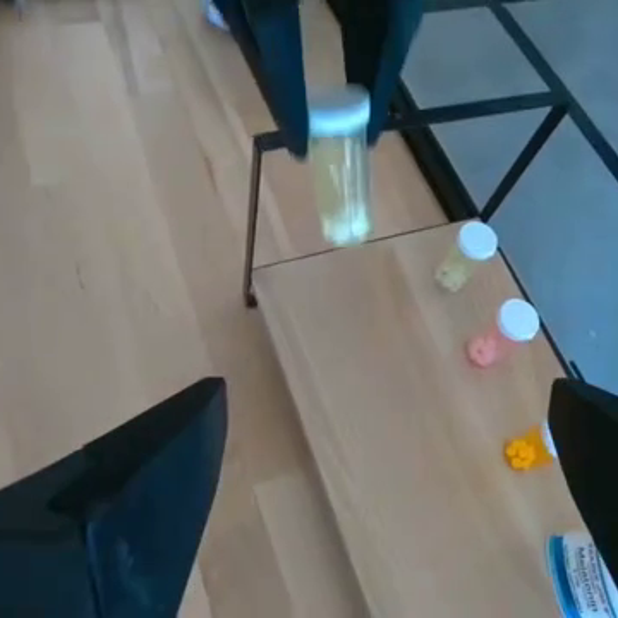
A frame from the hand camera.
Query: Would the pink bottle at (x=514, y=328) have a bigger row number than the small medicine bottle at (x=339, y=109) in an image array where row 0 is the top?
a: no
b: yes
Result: b: yes
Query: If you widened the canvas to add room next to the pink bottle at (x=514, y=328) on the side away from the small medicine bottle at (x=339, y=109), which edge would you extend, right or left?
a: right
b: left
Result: a: right
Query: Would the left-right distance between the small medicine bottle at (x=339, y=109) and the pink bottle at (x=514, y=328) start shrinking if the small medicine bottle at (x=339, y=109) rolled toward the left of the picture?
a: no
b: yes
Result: a: no
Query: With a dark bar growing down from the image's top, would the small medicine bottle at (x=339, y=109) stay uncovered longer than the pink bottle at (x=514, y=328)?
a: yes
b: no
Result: b: no
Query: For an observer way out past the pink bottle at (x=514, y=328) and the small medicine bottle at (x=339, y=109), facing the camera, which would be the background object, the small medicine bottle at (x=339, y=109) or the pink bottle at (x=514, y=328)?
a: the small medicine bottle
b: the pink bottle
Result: a: the small medicine bottle
